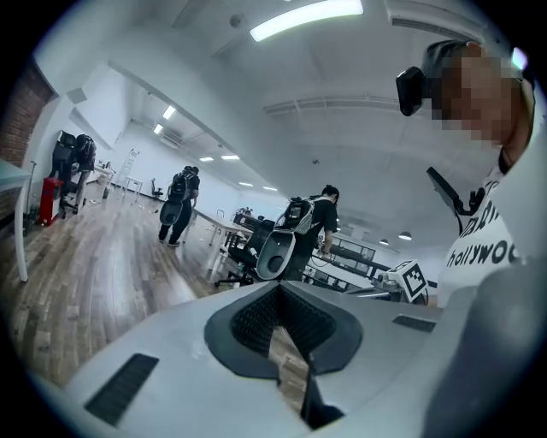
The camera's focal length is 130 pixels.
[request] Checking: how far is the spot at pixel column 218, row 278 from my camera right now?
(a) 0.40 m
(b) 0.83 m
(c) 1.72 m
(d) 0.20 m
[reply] (c)
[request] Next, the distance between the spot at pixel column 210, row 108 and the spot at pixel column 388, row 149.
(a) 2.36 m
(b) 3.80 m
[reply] (b)
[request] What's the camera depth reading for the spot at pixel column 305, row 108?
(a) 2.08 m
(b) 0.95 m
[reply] (a)
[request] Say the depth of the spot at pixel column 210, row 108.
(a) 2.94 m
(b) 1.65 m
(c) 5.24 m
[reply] (b)
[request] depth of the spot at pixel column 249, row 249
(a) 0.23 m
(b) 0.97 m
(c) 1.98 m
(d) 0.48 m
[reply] (c)
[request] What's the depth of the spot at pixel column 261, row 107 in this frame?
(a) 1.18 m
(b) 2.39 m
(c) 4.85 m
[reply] (b)
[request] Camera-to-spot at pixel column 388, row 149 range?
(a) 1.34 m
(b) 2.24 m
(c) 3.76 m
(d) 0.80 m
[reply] (b)
